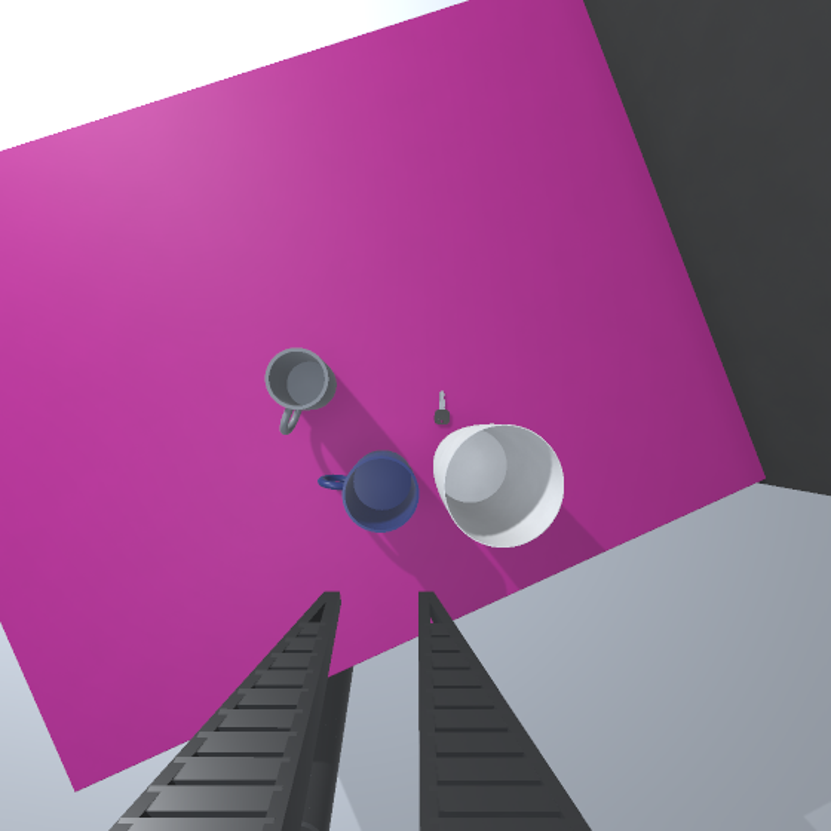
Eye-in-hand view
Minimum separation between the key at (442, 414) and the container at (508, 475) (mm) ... 15 millimetres
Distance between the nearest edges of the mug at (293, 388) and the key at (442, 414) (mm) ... 151 millimetres
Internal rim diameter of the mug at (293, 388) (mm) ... 69 millimetres
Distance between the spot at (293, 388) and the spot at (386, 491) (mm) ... 205 millimetres
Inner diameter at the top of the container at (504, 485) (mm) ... 128 millimetres
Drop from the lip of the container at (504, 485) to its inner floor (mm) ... 157 millimetres
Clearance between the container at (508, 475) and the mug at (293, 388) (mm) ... 164 millimetres
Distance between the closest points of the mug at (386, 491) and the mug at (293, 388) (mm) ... 72 millimetres
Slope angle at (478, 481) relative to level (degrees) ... 0°
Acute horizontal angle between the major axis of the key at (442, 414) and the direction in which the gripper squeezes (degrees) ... 89°
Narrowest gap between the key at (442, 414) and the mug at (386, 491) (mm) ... 71 millimetres
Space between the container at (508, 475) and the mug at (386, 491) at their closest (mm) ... 23 millimetres
